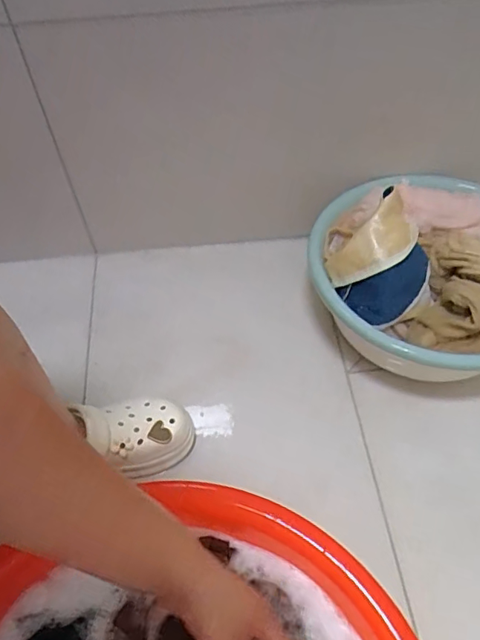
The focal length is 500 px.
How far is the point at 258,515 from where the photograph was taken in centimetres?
49.7

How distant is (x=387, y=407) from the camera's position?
788 millimetres

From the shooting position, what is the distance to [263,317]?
91.4 cm

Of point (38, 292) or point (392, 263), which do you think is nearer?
point (392, 263)

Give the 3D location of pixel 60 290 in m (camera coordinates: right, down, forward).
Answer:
(-0.326, -0.053, 0.916)

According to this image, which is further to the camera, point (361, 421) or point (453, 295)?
point (361, 421)

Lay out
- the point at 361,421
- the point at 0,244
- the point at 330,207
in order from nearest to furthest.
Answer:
the point at 361,421
the point at 330,207
the point at 0,244

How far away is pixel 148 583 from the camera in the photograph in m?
0.372

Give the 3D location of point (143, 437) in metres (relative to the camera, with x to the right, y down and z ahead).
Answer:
(-0.130, 0.159, 0.683)

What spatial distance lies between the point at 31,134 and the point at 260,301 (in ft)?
1.566

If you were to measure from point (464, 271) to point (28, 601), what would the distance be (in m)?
0.677

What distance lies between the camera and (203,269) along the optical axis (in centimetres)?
97.6

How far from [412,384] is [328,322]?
0.167 meters

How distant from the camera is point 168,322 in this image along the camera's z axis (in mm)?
934

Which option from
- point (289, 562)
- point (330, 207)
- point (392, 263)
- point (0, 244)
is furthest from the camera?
point (0, 244)

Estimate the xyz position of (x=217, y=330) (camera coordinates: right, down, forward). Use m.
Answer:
(-0.041, 0.020, 0.921)

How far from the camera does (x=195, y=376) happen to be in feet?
2.871

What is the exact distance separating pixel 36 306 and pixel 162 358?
0.766 ft

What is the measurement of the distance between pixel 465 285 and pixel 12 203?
2.643ft

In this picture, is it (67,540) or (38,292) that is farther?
(38,292)

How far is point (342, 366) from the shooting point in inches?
32.59

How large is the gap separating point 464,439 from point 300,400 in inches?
9.78

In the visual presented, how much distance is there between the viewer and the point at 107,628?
47.6 cm
